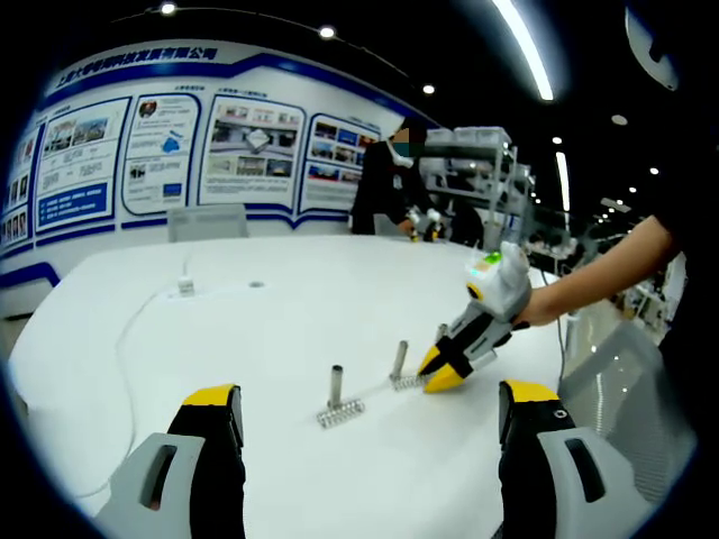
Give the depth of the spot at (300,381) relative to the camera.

266 millimeters.

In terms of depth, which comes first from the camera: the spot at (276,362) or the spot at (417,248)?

The spot at (276,362).

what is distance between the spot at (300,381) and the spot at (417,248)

1096 millimeters.

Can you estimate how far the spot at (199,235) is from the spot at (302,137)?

1635 millimeters.

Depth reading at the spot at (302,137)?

2002 millimeters.

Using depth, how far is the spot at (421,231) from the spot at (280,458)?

1554 millimeters.

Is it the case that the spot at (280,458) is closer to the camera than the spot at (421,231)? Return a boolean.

True

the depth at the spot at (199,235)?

869 millimeters.

